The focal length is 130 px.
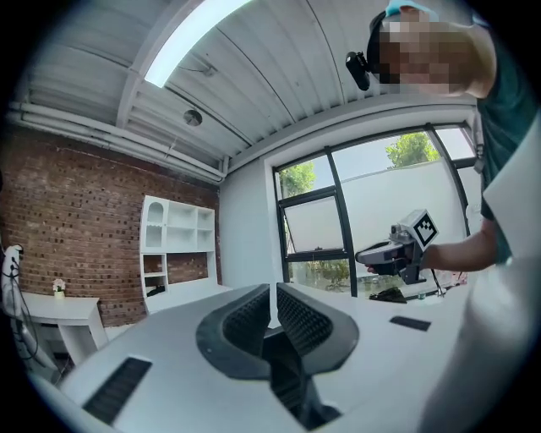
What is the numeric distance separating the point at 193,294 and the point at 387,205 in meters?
2.52

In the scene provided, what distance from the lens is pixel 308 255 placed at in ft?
5.36

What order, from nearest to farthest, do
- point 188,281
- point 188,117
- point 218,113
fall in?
point 188,117, point 218,113, point 188,281

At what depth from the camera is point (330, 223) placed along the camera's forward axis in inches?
63.53

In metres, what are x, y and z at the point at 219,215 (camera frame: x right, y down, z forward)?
(-1.014, -0.033, 2.364)

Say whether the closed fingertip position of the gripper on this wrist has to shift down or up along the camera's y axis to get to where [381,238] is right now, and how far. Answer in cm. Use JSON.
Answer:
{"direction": "down", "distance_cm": 20.1}

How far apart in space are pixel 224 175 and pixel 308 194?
1437 millimetres

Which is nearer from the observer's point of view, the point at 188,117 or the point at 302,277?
the point at 188,117

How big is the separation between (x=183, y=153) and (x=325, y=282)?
118.03 inches

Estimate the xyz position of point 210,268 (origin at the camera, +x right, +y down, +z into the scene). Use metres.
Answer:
(-0.975, 0.819, 1.821)

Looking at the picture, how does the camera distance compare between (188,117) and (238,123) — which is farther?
(238,123)

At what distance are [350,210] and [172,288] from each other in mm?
2472

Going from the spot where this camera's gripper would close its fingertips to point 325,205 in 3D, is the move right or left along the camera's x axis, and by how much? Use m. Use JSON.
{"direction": "right", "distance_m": 0.726}

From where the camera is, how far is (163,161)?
1.43m

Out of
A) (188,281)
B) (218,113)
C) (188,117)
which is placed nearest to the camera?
(188,117)

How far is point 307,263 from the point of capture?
1.74 metres

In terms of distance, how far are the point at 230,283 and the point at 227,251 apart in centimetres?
56.6

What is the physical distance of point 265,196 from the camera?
5.950 feet

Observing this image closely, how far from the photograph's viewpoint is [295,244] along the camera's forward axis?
1875mm

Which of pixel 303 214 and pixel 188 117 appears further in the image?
pixel 303 214

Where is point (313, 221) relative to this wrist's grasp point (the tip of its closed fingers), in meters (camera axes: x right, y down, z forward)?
(0.581, 0.006, 1.640)

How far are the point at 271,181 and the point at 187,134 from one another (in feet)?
4.94

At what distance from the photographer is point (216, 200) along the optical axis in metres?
2.38

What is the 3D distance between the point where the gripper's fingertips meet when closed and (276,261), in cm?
166.2

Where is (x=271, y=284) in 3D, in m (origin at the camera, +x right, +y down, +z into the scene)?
(0.002, 0.905, 1.580)

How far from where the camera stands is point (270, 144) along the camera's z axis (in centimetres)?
172.9

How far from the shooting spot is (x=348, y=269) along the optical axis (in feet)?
4.68
